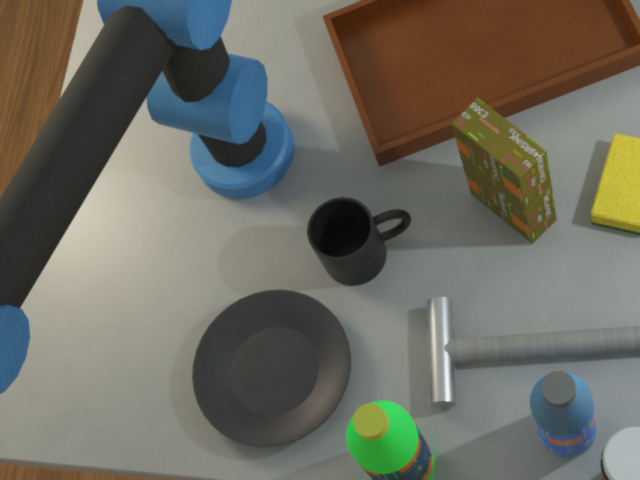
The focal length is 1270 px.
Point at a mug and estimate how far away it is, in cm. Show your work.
Pixel: (347, 234)
Edges: (314, 211), (386, 255)
Span in pixels = √((386 - 314)² + (255 - 211)²) = 84 px
Actual span ≈ 9.2 cm
Distance from the camera = focal length × actual span / span in pixels = 1270 × 9.2 / 84 = 139.1 cm
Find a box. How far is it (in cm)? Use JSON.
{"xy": [505, 170], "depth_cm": 119.9}
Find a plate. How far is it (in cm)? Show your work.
Pixel: (271, 368)
Edges: (193, 368), (350, 368)
Span in pixels = 350 - 193 = 157 px
Actual span ≈ 16.9 cm
Distance from the camera = focal length × actual span / span in pixels = 1270 × 16.9 / 157 = 136.7 cm
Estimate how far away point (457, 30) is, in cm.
144.6
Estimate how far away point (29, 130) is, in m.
2.420
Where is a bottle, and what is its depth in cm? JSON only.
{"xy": [388, 443], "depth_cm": 113.0}
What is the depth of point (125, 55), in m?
1.154
